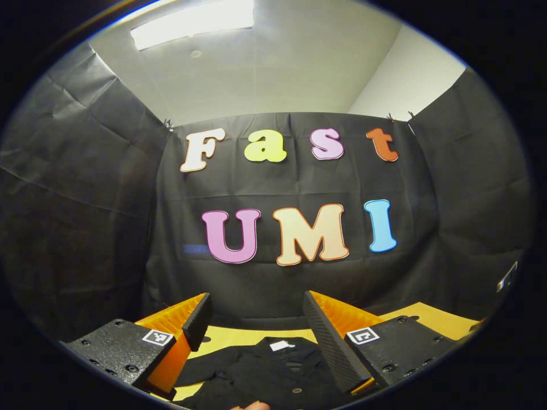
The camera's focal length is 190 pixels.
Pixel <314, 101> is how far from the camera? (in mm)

1971 mm.

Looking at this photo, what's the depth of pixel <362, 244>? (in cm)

76.4 cm.

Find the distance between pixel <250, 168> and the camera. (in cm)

93.6 cm.

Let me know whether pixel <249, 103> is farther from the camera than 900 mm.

Yes.

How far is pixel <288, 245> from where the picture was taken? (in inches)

31.7 in.

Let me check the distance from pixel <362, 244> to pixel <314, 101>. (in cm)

213.1 cm.

